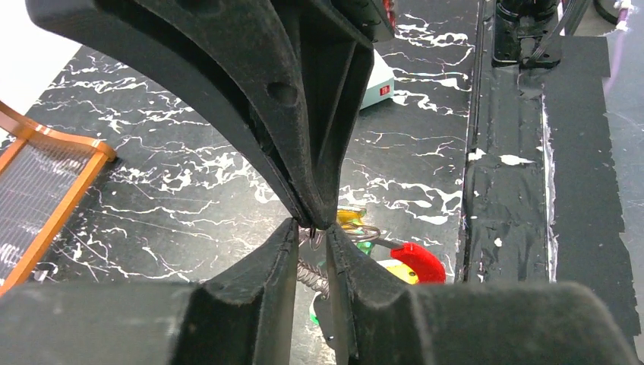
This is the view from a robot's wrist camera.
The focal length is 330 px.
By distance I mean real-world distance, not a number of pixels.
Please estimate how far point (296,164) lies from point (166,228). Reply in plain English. Taking depth into account, point (296,164) and point (166,228) are 31.6 cm apart.
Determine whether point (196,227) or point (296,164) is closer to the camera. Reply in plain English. Of the two, point (196,227) and point (296,164), the one nearest the camera is point (296,164).
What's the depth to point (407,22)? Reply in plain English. The estimated depth of point (407,22) from the camera is 45.7 cm.
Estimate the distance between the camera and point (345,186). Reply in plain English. Point (345,186) is at a depth of 35.1 cm.
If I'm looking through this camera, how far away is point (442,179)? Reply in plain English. In camera coordinates, point (442,179) has a depth of 33.1 cm.
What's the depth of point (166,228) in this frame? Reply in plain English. The depth of point (166,228) is 37.5 cm.
